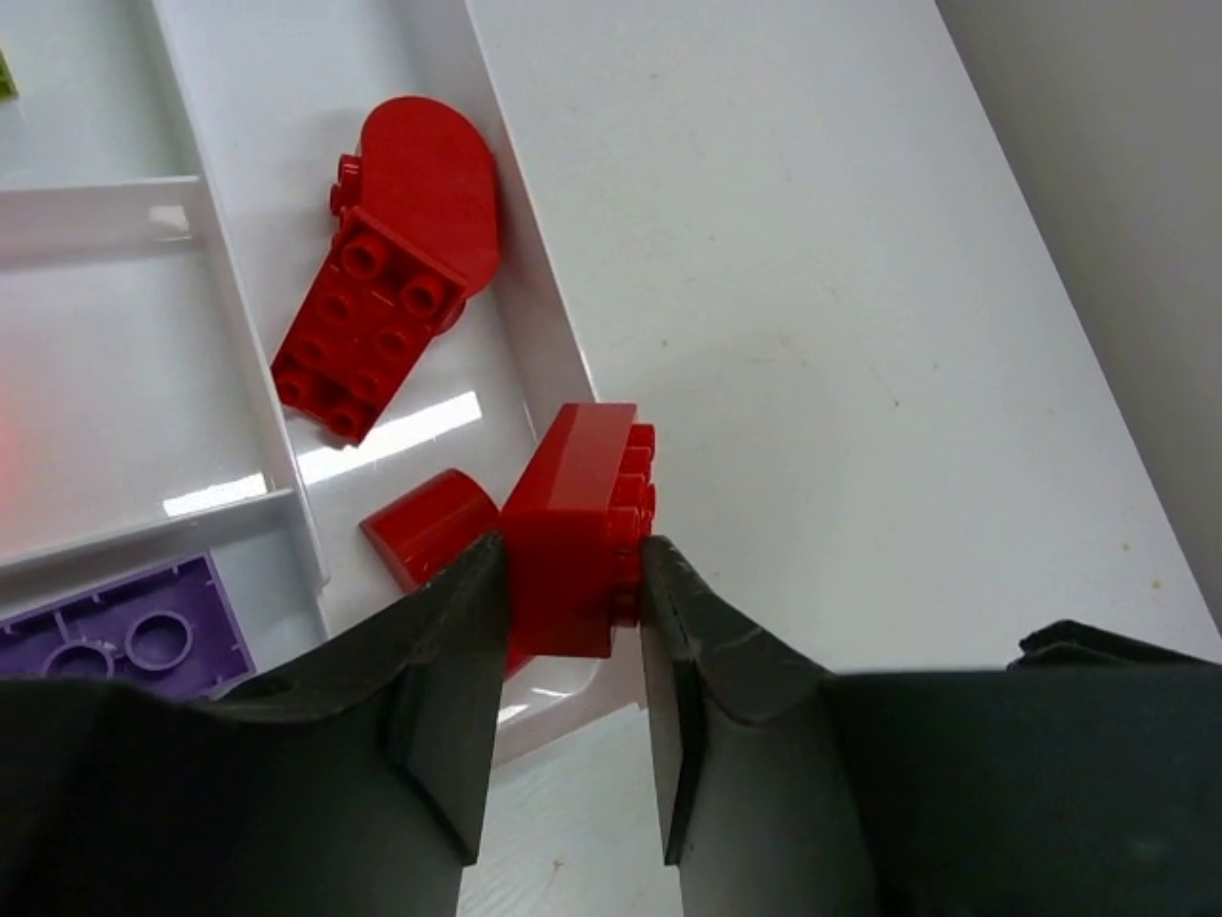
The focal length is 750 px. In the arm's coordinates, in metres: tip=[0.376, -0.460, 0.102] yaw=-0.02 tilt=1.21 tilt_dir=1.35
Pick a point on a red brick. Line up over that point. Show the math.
Red brick: pixel (583, 516)
Where the gripper would land: (585, 550)
Gap right in the image ≈ -0.008 m
Gap up in the image ≈ 0.004 m
Image right, in the arm's axes = (cos(yaw), sin(yaw)) = (cos(-0.02), sin(-0.02)) = (1.000, -0.020)
Image up, in the arm's axes = (-sin(yaw), cos(yaw)) = (0.020, 1.000)
Move = gap right * image right + gap up * image up = -0.008 * (1.000, -0.020) + 0.004 * (0.020, 1.000) = (-0.008, 0.004) m
New position = tip + move = (0.376, -0.460) + (-0.008, 0.004) = (0.368, -0.456) m
Length of the move = sqrt((-0.008)^2 + 0.004^2) = 0.009 m
Already lined up (within 0.02 m)? 0.009 < 0.02, so yes
